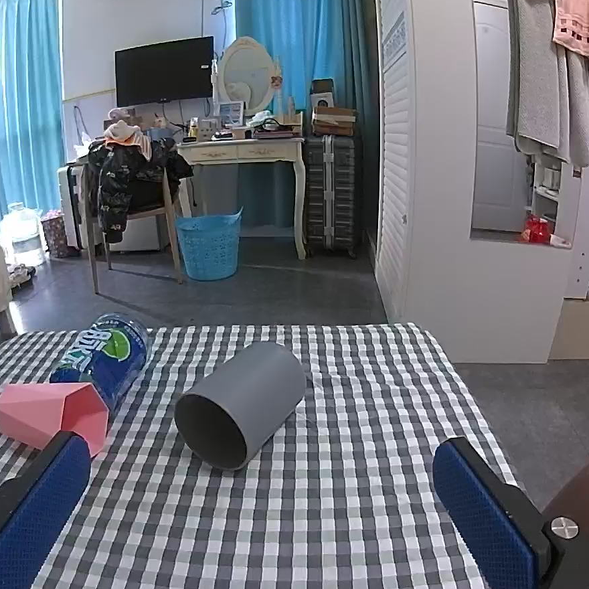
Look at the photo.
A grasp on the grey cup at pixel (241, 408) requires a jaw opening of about 6.7 cm.
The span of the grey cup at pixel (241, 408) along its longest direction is 11.8 cm.
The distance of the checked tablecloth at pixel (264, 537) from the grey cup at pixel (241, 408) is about 9.3 cm.
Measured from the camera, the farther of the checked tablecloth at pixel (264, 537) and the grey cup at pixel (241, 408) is the grey cup.
